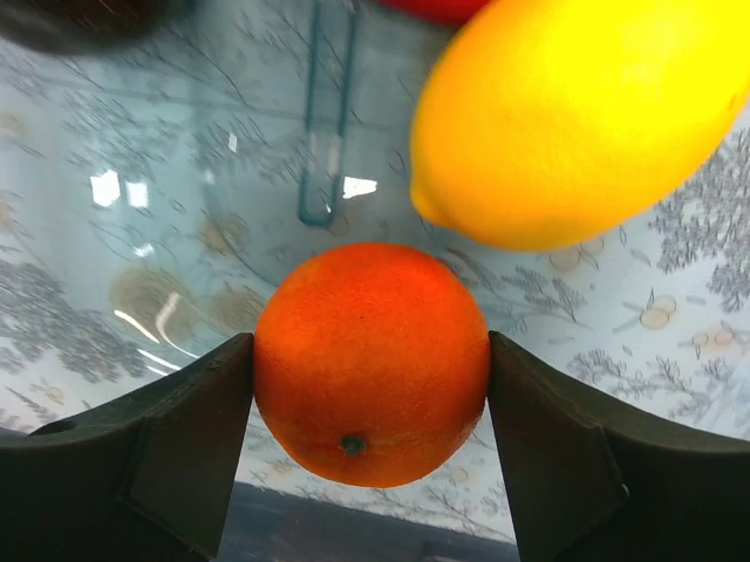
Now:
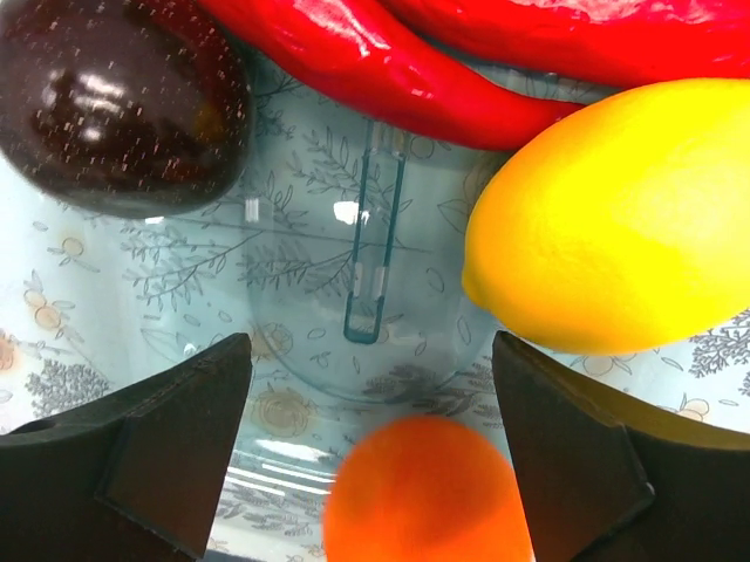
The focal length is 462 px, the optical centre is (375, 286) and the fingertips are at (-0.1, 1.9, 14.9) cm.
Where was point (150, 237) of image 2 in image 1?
[94, 114]
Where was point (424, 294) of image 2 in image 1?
[384, 176]
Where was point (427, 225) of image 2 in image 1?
[386, 98]
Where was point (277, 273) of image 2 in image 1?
[231, 156]
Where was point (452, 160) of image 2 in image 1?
[410, 21]
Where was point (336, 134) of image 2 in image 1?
out of view
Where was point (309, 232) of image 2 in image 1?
[263, 107]
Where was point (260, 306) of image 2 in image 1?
[215, 194]
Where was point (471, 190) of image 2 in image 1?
[429, 59]
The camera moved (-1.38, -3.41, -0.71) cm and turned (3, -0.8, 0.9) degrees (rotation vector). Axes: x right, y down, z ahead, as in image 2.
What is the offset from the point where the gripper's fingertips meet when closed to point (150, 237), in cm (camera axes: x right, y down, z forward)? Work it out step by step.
In image 1: (94, 114)
Lens distortion: small
With the camera's turn undone = (94, 114) rotated by (-3, 0.8, -0.9) degrees = (105, 147)
Shift in y = 147 - 237 = -90 px
Pixels from centre = 147 - 286 = -139 px
Depth = (focal length * move down - pixels from centre * move ahead) / shift = (462 * (-3.41) - (-139) * (-0.71)) / (-90) = (-1575.42 - 98.69) / (-90) = -1674.11 / (-90) = 18.6 cm
Right of the camera = (x - centre x) * depth / focal length = (150 - 375) * 18.6 / 462 = -9.1 cm
Down from the camera = (y - centre y) * depth / focal length = (237 - 286) * 18.6 / 462 = -2.0 cm
From the fingertips = (right, down, depth) - fingertips = (-9.1, -2.0, 18.6) - (-0.1, 1.9, 14.9) = (-9.0, -3.9, 3.7) cm
Would closing now pinch that exact spot? no
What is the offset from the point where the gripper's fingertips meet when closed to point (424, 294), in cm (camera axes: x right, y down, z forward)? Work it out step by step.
In image 1: (384, 176)
Lens distortion: small
With the camera's turn undone = (384, 176) rotated by (-3, 0.8, -0.9) degrees = (389, 201)
Shift in y = 201 - 294 = -93 px
Pixels from centre = 201 - 286 = -85 px
Depth = (focal length * move down - pixels from centre * move ahead) / shift = (462 * (-3.41) - (-85) * (-0.71)) / (-93) = (-1575.42 - 60.35) / (-93) = -1635.77 / (-93) = 17.6 cm
Right of the camera = (x - centre x) * depth / focal length = (424 - 375) * 17.6 / 462 = 1.9 cm
Down from the camera = (y - centre y) * depth / focal length = (294 - 286) * 17.6 / 462 = 0.3 cm
From the fingertips = (right, down, depth) - fingertips = (1.9, 0.3, 17.6) - (-0.1, 1.9, 14.9) = (2.0, -1.6, 2.7) cm
Would closing now pinch that exact spot? no
